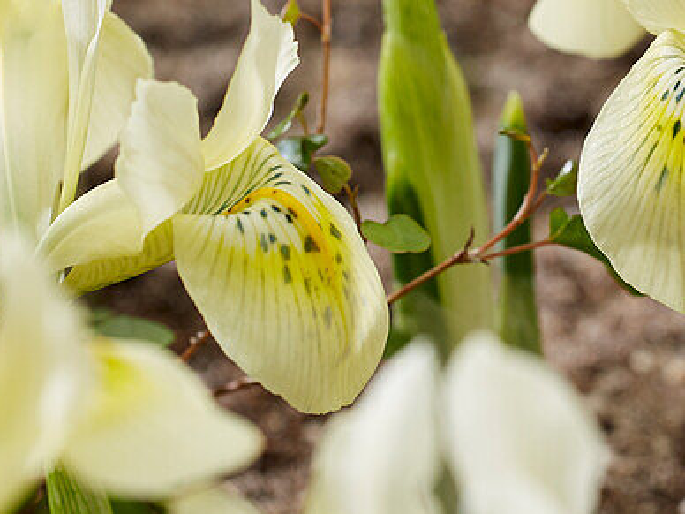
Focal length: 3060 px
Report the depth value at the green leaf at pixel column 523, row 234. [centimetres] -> Around 37.0 centimetres.
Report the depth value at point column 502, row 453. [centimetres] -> Around 23.8 centimetres.
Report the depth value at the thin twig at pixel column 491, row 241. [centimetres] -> Around 32.4 centimetres.
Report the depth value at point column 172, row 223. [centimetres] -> Around 29.5 centimetres.
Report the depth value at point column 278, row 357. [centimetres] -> Around 29.2 centimetres.
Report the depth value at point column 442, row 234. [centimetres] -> Around 34.1 centimetres.
